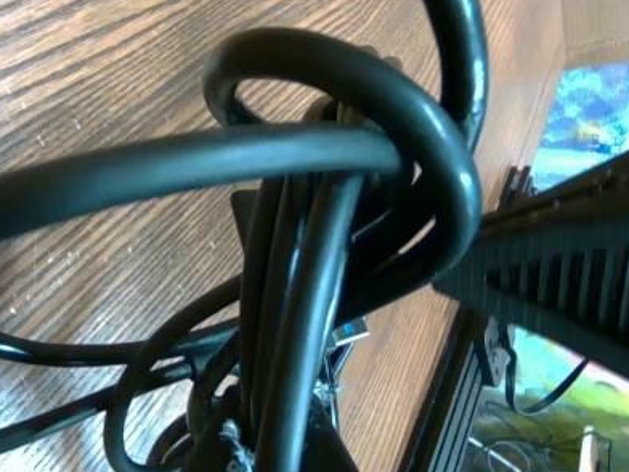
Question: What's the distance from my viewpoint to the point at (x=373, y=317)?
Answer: approximately 31.9 centimetres

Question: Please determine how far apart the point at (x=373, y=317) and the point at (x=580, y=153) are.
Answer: approximately 84.6 centimetres

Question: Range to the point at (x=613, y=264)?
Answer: approximately 13.5 centimetres

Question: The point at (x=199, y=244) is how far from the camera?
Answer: approximately 19.5 centimetres

